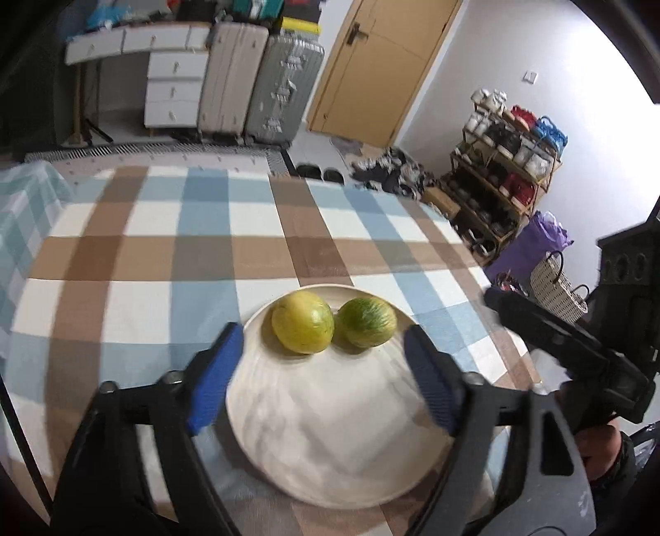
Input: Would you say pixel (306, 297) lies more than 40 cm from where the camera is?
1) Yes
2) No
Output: 2) No
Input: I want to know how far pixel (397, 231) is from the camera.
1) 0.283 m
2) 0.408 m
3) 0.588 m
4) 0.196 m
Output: 2) 0.408 m
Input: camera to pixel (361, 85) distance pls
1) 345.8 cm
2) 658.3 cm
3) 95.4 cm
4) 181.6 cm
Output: 4) 181.6 cm
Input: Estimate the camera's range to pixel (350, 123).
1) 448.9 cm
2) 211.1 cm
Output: 2) 211.1 cm
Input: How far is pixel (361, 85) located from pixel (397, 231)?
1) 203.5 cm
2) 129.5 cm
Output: 1) 203.5 cm
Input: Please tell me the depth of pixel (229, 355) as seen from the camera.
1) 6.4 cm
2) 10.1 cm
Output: 2) 10.1 cm
